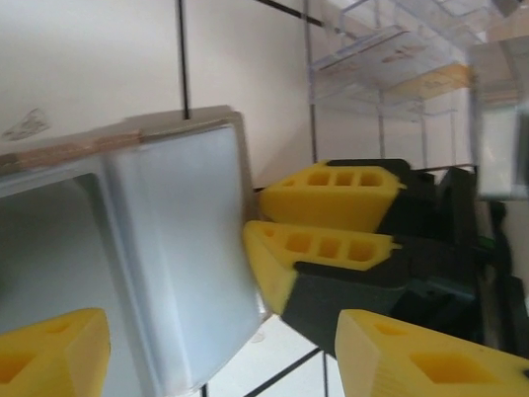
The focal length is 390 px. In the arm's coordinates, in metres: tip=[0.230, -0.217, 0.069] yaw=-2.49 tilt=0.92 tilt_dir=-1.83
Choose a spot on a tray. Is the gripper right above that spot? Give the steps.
Tray: at (377, 35)
Going straight down, the gripper lands at: (111, 293)
Error right in the picture ≈ 0.131 m
Error up in the picture ≈ 0.117 m
Picture right, in the arm's axes = (cos(yaw), sin(yaw)) = (cos(-2.49), sin(-2.49)) = (-0.795, -0.606)
Picture up, in the arm's axes = (-sin(yaw), cos(yaw)) = (0.606, -0.795)
Move = error right · picture right + error up · picture up = 0.131 · (-0.795, -0.606) + 0.117 · (0.606, -0.795) = (-0.033, -0.172) m
New position = tip + move = (0.230, -0.217) + (-0.033, -0.172) = (0.197, -0.389) m
Distance to move = √((-0.033)² + (-0.172)²) = 0.175 m
Lined up (within 0.02 m)? 0.175 ≥ 0.02, so no
